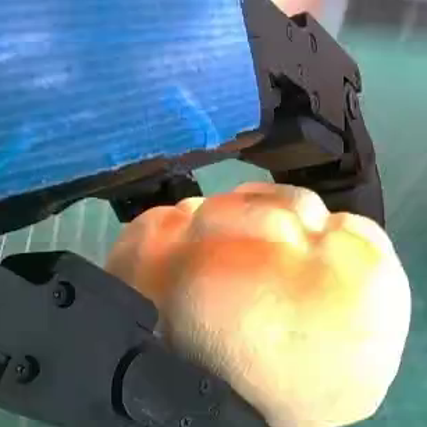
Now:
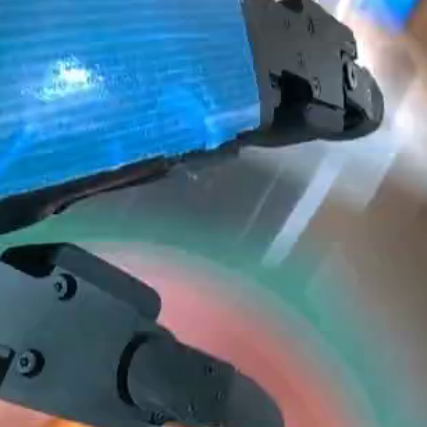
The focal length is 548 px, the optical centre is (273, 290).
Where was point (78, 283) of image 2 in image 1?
on the gripper
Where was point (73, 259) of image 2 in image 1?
on the gripper
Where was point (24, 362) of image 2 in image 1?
on the gripper
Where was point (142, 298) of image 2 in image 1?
on the gripper
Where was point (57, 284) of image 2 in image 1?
on the gripper
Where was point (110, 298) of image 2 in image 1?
on the gripper
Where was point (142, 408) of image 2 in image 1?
on the gripper
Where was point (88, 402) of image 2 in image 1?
on the gripper
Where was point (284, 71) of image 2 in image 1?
on the gripper
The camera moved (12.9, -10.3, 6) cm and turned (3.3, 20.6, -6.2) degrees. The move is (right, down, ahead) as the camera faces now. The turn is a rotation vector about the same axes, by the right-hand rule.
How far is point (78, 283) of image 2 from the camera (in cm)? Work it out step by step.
In image 1: it moves with the camera, so can't triangulate
Depth ≈ 8.7 cm
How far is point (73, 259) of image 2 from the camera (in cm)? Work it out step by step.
In image 1: it moves with the camera, so can't triangulate
Depth ≈ 8.7 cm
